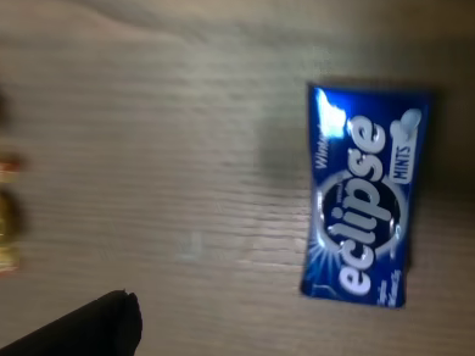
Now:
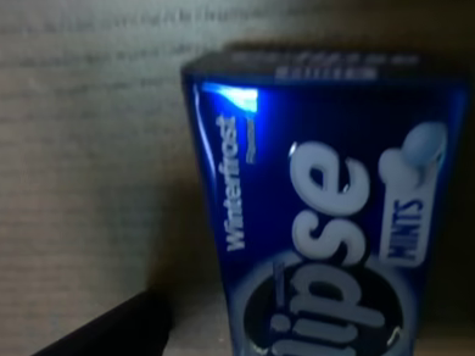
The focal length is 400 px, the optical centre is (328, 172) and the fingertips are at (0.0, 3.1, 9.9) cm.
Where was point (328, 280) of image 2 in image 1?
[363, 189]
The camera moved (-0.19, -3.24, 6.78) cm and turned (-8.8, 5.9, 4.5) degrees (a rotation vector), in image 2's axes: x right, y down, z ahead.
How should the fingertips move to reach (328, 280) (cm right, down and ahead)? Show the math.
Same point in image 1: (363, 189)
Lens distortion: small
With the camera's turn undone = (363, 189) rotated by (8.8, -5.9, -4.5) degrees = (321, 126)
Shift in y = 126 − 280 = -154 px
Pixels from centre = 126 − 172 = -46 px
Depth = (focal length × move down − pixels from centre × move ahead) / shift = (400 × (-3.24) − (-46) × 6.78) / (-154) = (-1296 − (-311.88)) / (-154) = -984.12 / (-154) = 6.4 cm
Right of the camera = (x − centre x) × depth / focal length = (328 − 328) × 6.4 / 400 = 0.0 cm
Down from the camera = (y − centre y) × depth / focal length = (280 − 172) × 6.4 / 400 = 1.7 cm
Offset = (right, down, depth) − fingertips = (0.0, 1.7, 6.4) − (0.0, 3.1, 9.9) = (0.0, -1.4, -3.5) cm
Is that point where the fingertips would close? no
